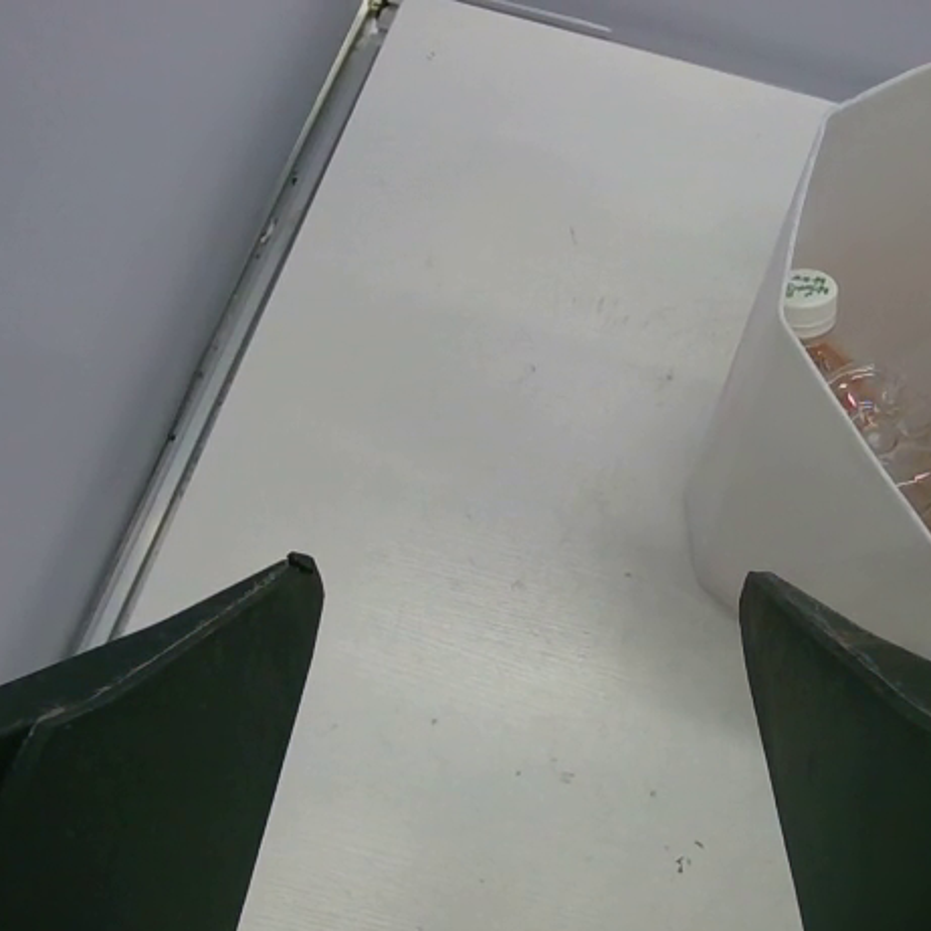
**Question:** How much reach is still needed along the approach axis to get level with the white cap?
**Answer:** 189 millimeters

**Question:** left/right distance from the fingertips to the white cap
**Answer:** 107 millimeters to the right

